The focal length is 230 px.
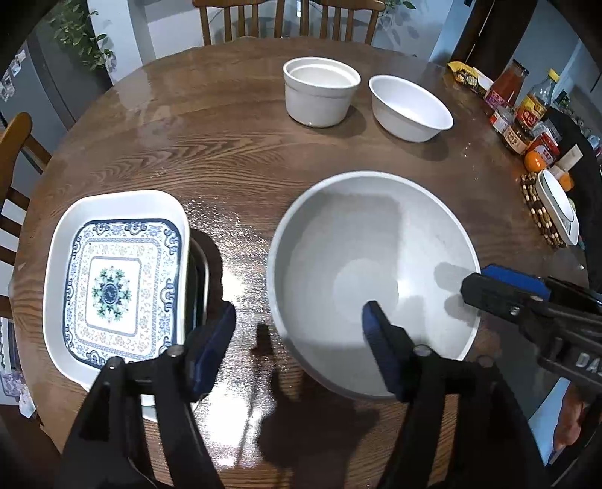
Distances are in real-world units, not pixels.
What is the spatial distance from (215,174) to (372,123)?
0.671 ft

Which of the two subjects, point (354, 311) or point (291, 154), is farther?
point (291, 154)

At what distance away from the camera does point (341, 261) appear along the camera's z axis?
17.3 cm

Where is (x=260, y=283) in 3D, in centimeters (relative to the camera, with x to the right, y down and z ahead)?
(-3.1, 2.8, 16.9)

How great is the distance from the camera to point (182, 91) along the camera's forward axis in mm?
266

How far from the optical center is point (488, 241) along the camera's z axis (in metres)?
0.208

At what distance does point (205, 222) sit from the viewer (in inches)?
7.27

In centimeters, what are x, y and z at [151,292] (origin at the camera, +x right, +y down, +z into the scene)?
(-10.5, 3.2, 13.2)

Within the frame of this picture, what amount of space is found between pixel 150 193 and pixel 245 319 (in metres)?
0.116

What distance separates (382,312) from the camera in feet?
0.313

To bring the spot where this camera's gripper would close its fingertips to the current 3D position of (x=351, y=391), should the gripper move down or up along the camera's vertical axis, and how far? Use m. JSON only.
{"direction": "down", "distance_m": 0.038}

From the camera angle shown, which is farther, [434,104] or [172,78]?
[172,78]

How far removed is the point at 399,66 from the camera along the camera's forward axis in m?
0.374

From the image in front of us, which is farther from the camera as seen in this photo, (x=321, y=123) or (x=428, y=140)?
(x=428, y=140)

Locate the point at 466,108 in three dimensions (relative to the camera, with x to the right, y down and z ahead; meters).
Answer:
(0.361, -0.303, 0.343)

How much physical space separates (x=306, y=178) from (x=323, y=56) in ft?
1.131

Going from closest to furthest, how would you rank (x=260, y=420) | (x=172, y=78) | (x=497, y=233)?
1. (x=260, y=420)
2. (x=497, y=233)
3. (x=172, y=78)

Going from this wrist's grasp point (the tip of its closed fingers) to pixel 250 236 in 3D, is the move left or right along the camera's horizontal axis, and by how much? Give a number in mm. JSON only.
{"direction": "left", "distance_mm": 42}

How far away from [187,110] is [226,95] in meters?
0.059

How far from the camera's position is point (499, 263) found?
198 mm

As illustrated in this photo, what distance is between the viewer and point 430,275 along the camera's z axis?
15.8cm

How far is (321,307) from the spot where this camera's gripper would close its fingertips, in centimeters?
2.9

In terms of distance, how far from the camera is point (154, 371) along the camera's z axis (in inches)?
2.25

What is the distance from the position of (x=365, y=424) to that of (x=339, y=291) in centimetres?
11.1

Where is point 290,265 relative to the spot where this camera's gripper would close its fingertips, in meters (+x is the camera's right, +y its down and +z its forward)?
(-0.007, -0.024, 0.004)

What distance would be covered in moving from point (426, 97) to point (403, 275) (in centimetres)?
26.0

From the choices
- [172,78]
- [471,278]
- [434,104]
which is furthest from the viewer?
[172,78]
